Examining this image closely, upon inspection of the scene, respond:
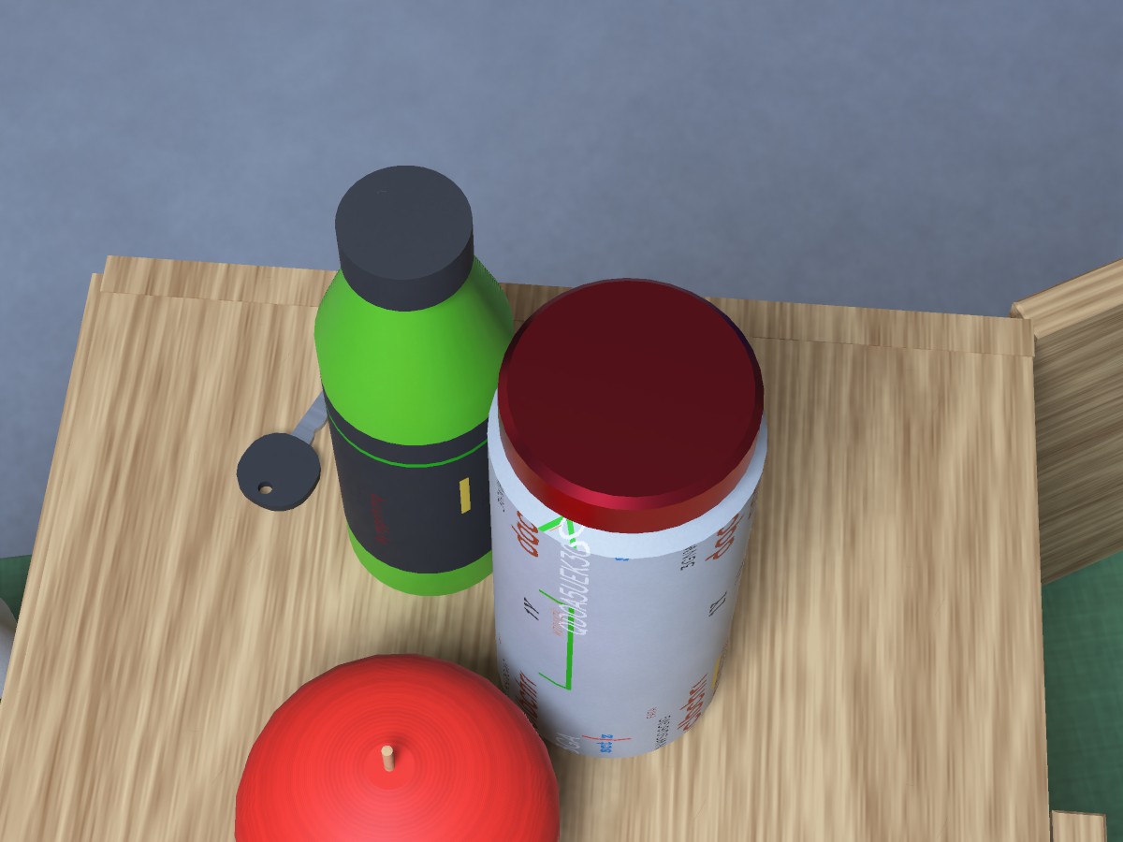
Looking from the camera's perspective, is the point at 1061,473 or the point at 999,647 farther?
the point at 1061,473

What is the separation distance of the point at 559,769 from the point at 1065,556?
1.072 ft

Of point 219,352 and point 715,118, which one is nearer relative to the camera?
point 219,352

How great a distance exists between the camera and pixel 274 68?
188.1 cm

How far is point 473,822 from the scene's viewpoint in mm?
484

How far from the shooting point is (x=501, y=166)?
1.833m

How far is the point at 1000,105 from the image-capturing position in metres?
1.870

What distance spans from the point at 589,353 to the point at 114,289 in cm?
22.9

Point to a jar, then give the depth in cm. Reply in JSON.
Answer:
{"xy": [621, 511], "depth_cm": 43.4}

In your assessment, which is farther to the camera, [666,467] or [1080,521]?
[1080,521]

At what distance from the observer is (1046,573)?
2.716ft

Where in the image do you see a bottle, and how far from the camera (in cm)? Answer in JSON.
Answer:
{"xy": [413, 380], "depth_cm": 48.7}

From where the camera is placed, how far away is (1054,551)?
2.653 feet

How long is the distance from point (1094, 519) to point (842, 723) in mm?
265

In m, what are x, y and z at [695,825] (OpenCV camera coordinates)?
(0.035, 0.105, 0.554)

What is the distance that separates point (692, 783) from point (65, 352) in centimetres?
126.9

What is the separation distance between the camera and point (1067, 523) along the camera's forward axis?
787 mm

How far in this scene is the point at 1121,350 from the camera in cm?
66.4

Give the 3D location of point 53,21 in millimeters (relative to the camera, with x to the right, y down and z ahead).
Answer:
(-452, -357, 1903)
